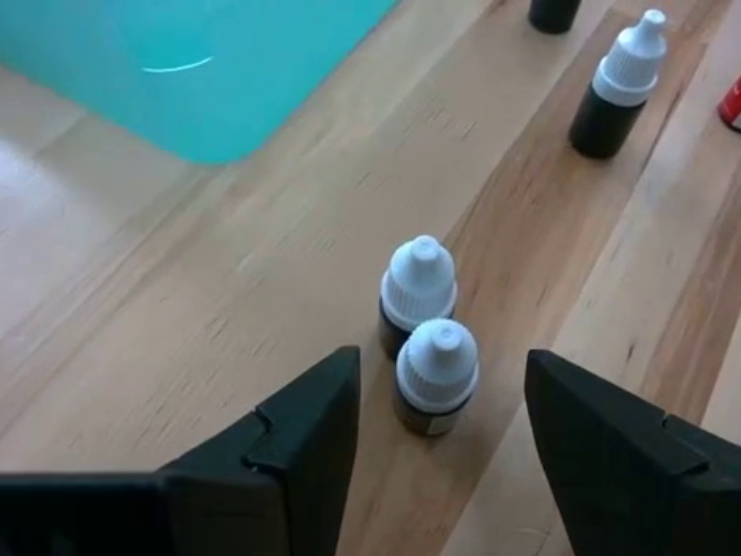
Q1. Please tell me the depth of the white cap at pixel [439, 354] as seen from the camera. (Unit: millimeters) A rough figure will do. Leave out the unit.
A1. 99

Q2. Does the white cap at pixel [439, 354] measure less than 30 millimetres from side to side? Reply YES or NO.
A2. YES

